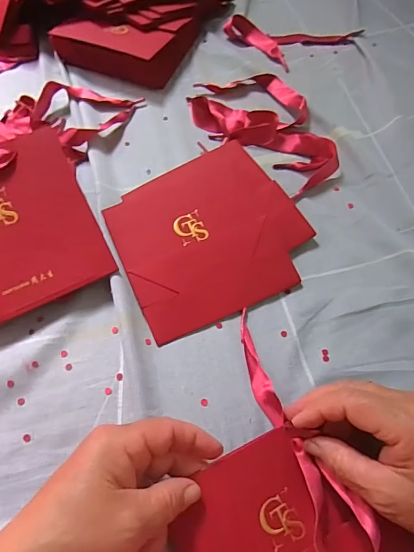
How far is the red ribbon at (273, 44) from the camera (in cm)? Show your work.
Opposite edges: (224, 25), (353, 42)
Physical size ~ 17.1 cm
Apparent size = sqrt((353 - 224)**2 + (42 - 25)**2) = 130 px
Focal length ~ 380 px
Depth = focal length * physical size / apparent size = 380 * 17.1 / 130 = 50.0 cm
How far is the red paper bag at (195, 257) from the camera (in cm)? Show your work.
Opposite edges: (129, 282), (296, 207)
Physical size ~ 17.3 cm
Apparent size = sqrt((296 - 129)**2 + (282 - 207)**2) = 183 px
Depth = focal length * physical size / apparent size = 380 * 17.3 / 183 = 35.9 cm
